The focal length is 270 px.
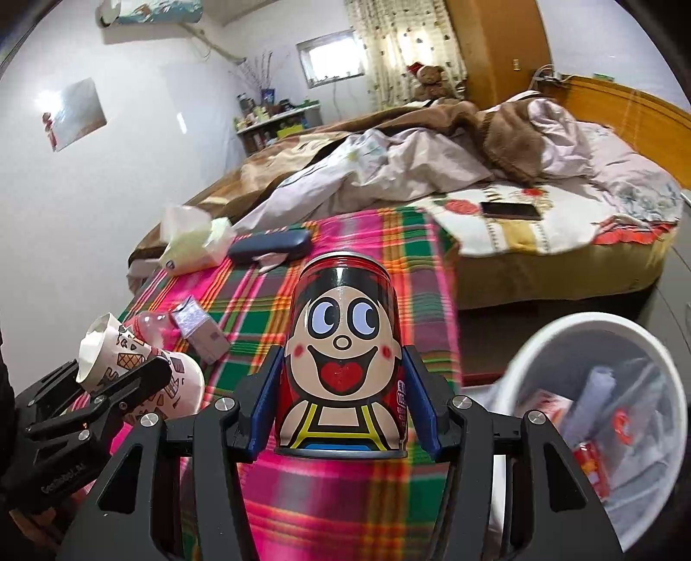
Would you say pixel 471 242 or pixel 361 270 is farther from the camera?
pixel 471 242

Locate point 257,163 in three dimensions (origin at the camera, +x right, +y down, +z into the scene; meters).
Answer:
(-0.370, -0.561, 1.079)

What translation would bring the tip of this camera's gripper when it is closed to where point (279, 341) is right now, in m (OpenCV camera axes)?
(-0.062, 0.020, 0.139)

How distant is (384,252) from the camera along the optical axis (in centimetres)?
33.4

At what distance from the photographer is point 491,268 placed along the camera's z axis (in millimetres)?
484

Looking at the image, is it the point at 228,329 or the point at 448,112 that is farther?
the point at 448,112

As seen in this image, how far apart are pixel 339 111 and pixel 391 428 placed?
8.962 feet

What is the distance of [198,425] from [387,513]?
146mm

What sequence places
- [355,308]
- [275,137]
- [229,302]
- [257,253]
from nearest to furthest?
1. [355,308]
2. [229,302]
3. [257,253]
4. [275,137]

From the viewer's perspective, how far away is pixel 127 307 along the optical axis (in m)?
0.426

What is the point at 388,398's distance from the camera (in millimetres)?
85

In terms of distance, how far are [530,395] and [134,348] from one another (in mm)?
336

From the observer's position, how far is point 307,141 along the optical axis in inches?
54.15

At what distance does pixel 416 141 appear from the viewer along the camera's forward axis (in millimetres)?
643

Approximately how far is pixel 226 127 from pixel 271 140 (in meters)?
0.456

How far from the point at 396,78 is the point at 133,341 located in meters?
2.617

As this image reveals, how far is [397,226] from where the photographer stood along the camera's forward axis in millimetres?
371

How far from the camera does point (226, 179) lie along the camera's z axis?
0.981 meters

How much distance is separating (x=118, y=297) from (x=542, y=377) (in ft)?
5.534

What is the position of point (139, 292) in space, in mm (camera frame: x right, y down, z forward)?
(-432, 12, 460)

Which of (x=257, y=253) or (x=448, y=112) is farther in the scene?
(x=448, y=112)

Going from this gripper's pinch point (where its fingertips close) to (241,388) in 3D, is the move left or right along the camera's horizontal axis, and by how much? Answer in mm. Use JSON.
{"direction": "left", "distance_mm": 35}

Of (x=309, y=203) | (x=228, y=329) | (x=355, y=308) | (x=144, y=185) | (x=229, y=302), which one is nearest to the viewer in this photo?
(x=355, y=308)

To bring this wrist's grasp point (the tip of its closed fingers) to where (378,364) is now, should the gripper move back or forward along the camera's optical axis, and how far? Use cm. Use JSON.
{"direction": "back", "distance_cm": 3.9}

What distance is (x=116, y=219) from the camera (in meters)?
1.073

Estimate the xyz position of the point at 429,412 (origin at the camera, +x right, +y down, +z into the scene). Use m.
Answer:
(0.028, 0.039, 0.072)

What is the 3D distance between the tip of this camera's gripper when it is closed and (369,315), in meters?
0.041
